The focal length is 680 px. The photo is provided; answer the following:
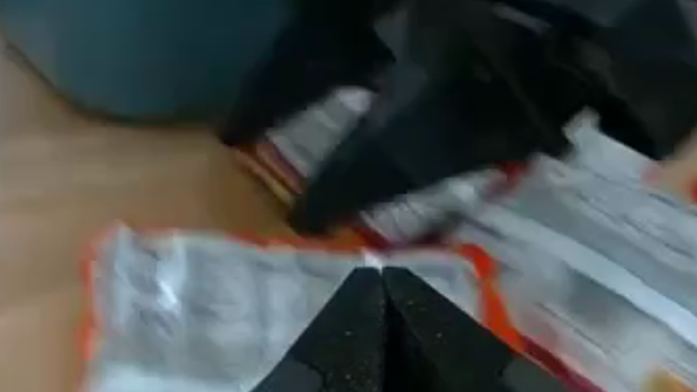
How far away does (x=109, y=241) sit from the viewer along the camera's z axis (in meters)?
0.197

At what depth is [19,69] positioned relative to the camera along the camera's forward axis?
0.343m

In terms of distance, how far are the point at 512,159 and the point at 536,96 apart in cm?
3.0

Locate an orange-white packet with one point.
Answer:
[203,313]

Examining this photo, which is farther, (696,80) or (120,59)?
(120,59)

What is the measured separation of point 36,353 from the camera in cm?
20.4

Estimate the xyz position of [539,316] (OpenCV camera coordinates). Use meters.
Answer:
(0.062, 0.039, 0.225)

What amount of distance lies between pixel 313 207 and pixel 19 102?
188 mm

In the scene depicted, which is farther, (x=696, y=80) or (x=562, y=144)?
(x=562, y=144)

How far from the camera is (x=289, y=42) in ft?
0.832

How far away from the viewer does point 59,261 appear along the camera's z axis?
238 millimetres

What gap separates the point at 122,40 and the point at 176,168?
2.41 inches

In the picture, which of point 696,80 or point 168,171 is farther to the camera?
point 168,171

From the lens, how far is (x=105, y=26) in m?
0.286

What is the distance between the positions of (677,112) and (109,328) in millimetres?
149

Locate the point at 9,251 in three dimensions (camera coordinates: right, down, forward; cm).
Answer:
(-12.2, 2.0, 23.6)

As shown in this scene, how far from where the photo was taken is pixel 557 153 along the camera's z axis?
195 mm

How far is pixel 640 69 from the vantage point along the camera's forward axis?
5.92 inches
